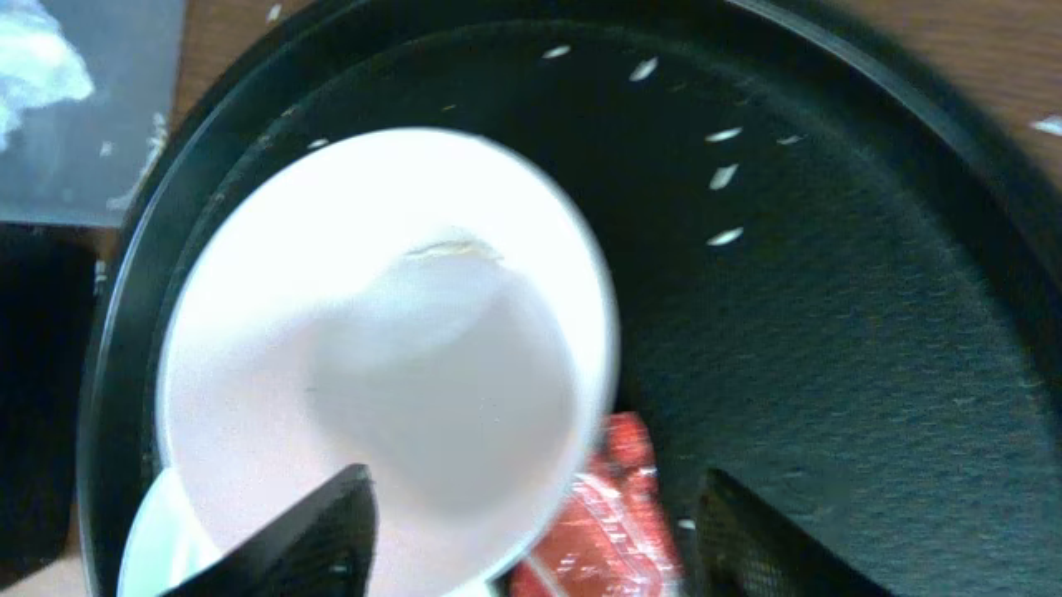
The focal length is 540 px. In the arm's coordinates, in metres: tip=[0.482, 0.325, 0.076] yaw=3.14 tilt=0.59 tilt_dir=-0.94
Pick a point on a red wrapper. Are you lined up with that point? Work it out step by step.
Red wrapper: pixel (603, 554)
Where the gripper would land: (617, 422)
Offset right in the picture ~ -0.003 m
Offset up in the picture ~ -0.039 m
Picture right, in the arm's axes = (cos(yaw), sin(yaw)) = (cos(3.14), sin(3.14)) = (-1.000, 0.002)
Picture up, in the arm's axes = (-sin(yaw), cos(yaw)) = (-0.002, -1.000)
Move = offset right * picture right + offset up * picture up = -0.003 * (-1.000, 0.002) + (-0.039) * (-0.002, -1.000) = (0.003, 0.039) m
Goal = tip + move = (0.482, 0.325) + (0.003, 0.039) = (0.485, 0.364) m
Distance to move = sqrt(0.003**2 + 0.039**2) = 0.039 m
Lined up (within 0.02 m)? 0.039 >= 0.02, so no
